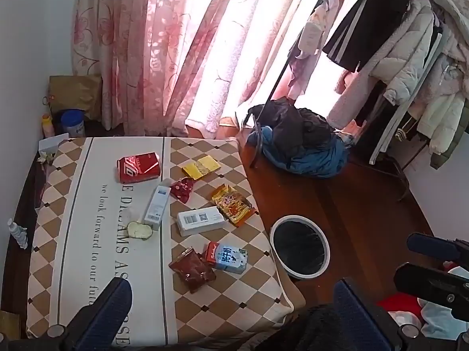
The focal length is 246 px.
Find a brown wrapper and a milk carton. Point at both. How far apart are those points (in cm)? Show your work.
Brown wrapper: at (191, 268), depth ~ 49.1 cm
Milk carton: at (228, 256), depth ~ 51.6 cm
Offset across the image ~ 8.0 cm
Depth offset = 51.6 - 49.1 = 2.5 cm
Total distance = sqrt(offset across the image**2 + depth offset**2) = sqrt(8.0**2 + 2.5**2) = 8.4 cm
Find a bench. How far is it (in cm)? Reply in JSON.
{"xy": [70, 256], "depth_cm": 43.4}
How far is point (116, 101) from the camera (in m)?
1.075
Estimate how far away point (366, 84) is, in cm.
98.6
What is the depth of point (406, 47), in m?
0.743
